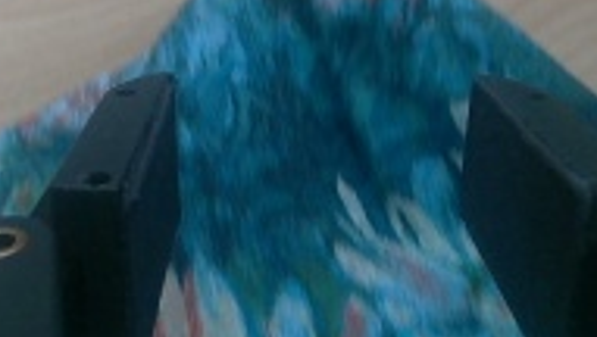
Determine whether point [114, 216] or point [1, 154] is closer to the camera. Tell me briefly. Closer: point [114, 216]
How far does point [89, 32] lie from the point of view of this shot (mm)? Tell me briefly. Close to 221mm.
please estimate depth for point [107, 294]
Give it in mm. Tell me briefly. Depth: 76mm.
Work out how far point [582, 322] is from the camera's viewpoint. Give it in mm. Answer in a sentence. The depth is 75mm.
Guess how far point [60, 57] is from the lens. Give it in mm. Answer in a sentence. It's 214mm away.
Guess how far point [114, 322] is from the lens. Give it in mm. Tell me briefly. Maybe 77mm.
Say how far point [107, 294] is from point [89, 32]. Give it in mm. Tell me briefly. Somewhere around 164mm.
